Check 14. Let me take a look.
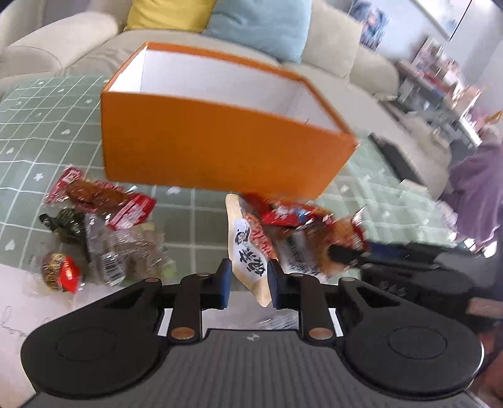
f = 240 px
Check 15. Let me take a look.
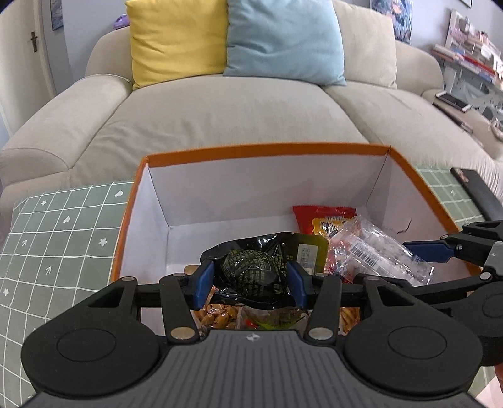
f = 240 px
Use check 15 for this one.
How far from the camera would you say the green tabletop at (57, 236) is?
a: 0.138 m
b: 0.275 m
b: 0.275 m
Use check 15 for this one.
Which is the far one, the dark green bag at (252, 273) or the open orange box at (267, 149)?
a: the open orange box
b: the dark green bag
a: the open orange box
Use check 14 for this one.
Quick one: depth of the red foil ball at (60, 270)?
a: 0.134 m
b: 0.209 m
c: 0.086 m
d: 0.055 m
a: 0.134 m
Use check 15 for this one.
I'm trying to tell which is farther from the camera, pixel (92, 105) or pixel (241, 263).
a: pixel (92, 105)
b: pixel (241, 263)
a: pixel (92, 105)
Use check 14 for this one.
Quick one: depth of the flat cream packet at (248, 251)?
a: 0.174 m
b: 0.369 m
a: 0.174 m
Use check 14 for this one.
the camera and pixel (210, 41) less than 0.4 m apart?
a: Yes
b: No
b: No
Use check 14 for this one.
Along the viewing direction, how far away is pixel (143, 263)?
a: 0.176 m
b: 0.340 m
a: 0.176 m
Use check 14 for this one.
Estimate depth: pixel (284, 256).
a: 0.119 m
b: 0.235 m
b: 0.235 m
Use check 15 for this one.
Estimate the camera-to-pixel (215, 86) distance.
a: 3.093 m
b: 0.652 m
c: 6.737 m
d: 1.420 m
b: 0.652 m
